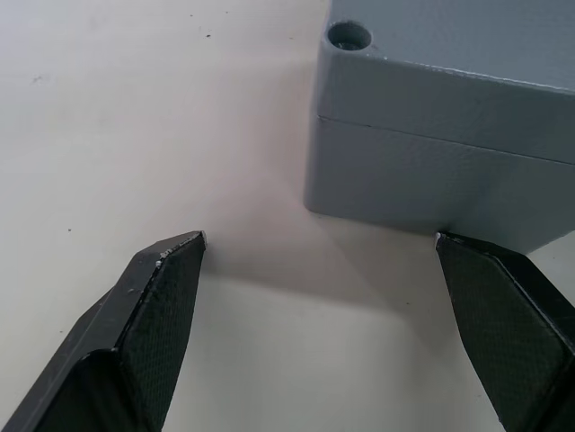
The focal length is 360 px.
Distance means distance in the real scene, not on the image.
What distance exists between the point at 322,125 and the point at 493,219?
5.2 cm

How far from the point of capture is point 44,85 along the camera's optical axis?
133 mm

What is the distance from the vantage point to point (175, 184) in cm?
11.2

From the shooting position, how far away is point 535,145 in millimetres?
65

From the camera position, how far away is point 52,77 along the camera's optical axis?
0.443 feet

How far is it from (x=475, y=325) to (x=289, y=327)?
4.4cm

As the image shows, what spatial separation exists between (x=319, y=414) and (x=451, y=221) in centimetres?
6.0

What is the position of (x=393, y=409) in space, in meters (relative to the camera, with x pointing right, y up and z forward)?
(0.025, -0.047, 0.084)

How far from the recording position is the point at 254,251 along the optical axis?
102 millimetres

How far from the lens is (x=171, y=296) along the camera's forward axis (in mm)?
72

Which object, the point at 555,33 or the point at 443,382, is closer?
the point at 555,33

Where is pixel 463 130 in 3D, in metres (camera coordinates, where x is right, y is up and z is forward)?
(0.033, 0.016, 0.066)

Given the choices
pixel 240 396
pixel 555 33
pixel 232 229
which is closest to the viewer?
pixel 555 33

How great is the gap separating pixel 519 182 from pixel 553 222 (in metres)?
0.020

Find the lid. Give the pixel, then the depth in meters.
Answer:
(466, 54), 0.059 meters

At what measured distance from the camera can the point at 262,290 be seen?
9.8 cm

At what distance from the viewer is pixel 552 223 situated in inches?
3.33

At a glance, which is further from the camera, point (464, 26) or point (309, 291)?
point (309, 291)
